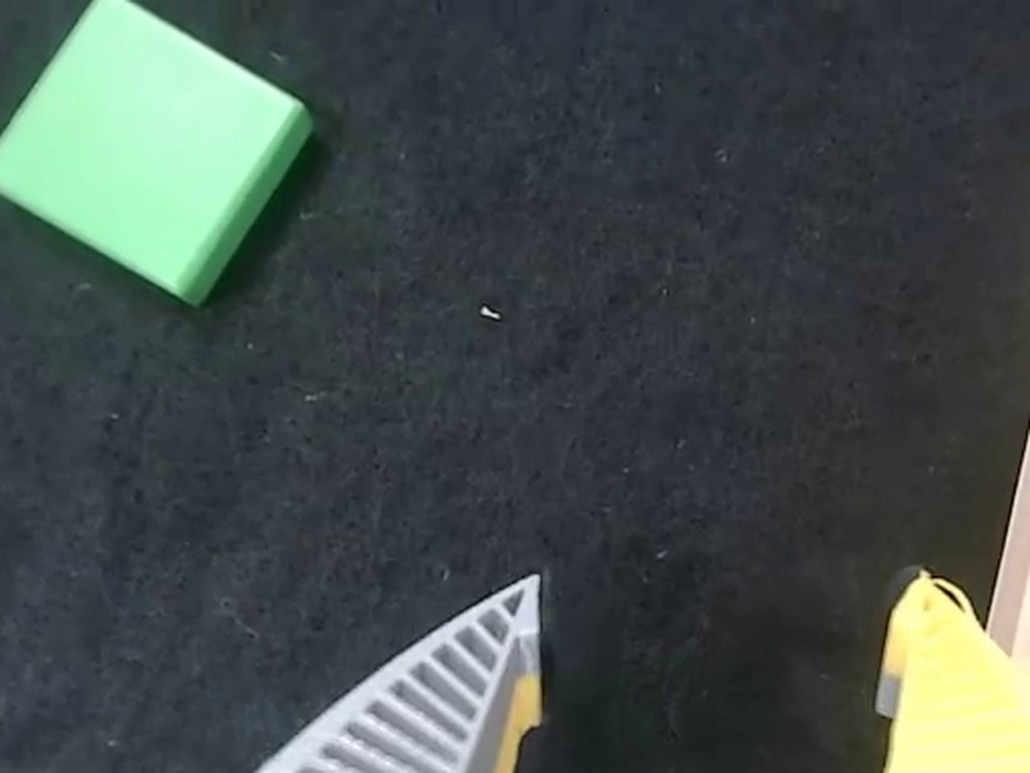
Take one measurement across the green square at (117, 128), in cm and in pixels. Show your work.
True size ≈ 3.8 cm
Endpoints: (37, 81), (260, 212)
Apparent size = √((260 − 37)² + (212 − 81)²) = 259 px
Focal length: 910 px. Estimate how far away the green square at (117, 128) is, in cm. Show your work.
Depth = focal length × true size / apparent size = 910 × 3.8 / 259 = 13.4 cm
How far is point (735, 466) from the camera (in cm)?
15.2
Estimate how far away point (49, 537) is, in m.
0.14
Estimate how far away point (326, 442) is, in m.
0.15
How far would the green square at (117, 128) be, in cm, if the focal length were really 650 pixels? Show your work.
Depth = focal length × true size / apparent size = 650 × 3.8 / 259 = 9.5 cm
